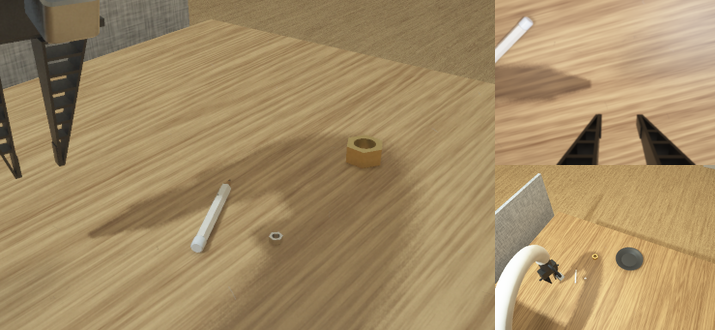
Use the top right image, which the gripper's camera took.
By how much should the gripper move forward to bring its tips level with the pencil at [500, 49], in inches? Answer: 2.3
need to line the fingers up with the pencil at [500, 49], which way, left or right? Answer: left
